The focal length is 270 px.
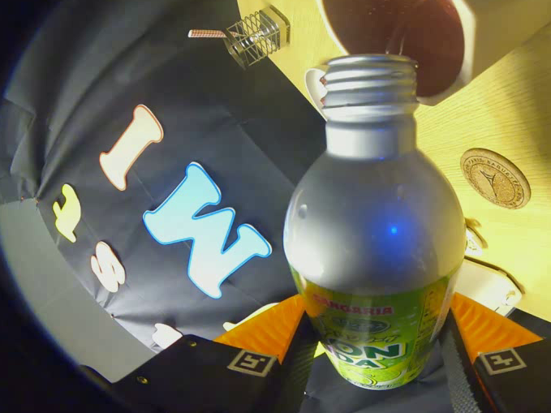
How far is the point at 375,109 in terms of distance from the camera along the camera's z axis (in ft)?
0.219

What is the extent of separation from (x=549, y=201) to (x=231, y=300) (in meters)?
0.820

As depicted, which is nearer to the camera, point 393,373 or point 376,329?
point 376,329

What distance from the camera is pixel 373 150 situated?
2.85 inches

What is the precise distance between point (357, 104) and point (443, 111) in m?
0.254

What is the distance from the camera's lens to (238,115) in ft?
2.274

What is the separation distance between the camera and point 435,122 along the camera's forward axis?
26.8 centimetres

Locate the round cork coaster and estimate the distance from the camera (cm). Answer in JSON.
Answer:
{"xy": [495, 179], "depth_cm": 24.3}

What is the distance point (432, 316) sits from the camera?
8.0cm

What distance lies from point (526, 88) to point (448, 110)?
0.110 meters

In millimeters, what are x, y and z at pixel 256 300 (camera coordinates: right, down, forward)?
(-77, 318, 762)

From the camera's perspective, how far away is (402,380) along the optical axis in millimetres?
117

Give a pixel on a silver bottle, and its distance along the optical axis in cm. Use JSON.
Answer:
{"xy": [374, 210], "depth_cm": 7.0}

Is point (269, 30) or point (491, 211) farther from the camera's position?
point (269, 30)

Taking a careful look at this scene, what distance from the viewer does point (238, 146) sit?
27.70 inches

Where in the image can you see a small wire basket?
(254, 36)

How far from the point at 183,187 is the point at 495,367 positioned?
0.784 metres

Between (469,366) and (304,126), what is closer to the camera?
(469,366)

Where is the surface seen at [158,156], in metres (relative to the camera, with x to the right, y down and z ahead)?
(-0.372, -0.157, 0.748)

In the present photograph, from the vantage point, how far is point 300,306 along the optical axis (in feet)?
0.438

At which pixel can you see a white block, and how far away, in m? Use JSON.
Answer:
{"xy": [490, 284], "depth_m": 0.341}
